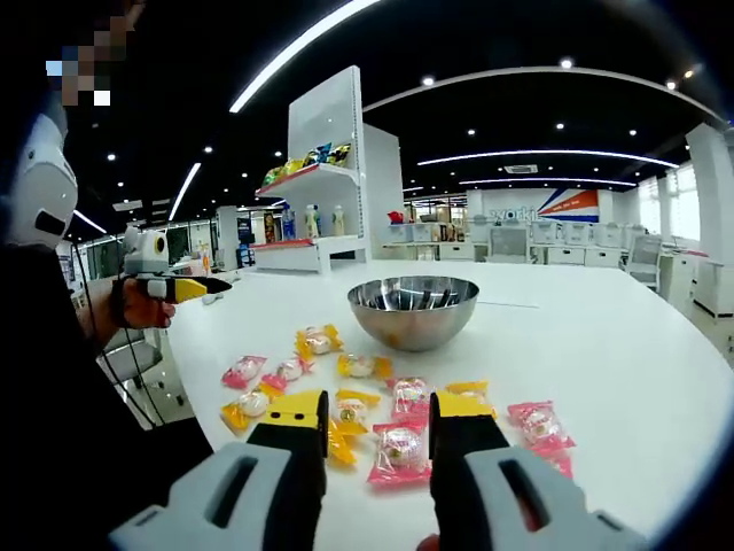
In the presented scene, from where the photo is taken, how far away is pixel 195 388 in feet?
0.80

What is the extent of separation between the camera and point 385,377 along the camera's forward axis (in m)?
0.29

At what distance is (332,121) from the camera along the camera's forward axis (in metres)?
1.32

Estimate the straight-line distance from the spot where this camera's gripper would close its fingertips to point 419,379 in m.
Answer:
0.14

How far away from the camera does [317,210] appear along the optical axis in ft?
4.77

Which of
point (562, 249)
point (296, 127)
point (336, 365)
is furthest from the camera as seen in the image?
point (562, 249)

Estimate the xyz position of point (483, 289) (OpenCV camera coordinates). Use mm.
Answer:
(300, 37, 642)

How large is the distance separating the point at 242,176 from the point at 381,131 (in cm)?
355.1

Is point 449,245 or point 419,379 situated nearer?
point 419,379

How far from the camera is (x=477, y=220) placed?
2.23m

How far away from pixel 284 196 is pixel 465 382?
1.61 metres

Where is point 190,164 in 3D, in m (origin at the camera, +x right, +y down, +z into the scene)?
(-3.709, -2.227, 3.347)

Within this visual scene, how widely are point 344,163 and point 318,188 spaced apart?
0.23 meters

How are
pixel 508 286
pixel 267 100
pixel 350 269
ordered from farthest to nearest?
1. pixel 267 100
2. pixel 350 269
3. pixel 508 286

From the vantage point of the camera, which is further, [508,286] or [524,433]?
[508,286]

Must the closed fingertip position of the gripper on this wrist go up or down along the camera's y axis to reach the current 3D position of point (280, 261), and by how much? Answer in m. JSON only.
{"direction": "up", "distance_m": 0.146}

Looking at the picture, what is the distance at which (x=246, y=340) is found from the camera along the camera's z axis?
419 mm

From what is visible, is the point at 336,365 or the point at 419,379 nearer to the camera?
the point at 419,379

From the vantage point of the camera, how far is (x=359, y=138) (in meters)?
1.28

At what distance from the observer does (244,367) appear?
0.923ft

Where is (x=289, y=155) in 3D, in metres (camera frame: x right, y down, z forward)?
(-0.680, -0.936, 1.615)

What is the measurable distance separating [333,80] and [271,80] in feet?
5.05

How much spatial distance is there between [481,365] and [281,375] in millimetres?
265

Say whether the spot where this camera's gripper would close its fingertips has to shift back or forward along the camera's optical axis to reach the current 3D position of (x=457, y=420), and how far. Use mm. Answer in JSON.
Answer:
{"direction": "back", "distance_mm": 51}

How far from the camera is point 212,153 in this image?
3301 mm

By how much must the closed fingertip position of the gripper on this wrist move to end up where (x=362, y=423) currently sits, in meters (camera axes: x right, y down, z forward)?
(-0.025, 0.080, 0.067)

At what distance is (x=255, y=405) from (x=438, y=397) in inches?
8.52
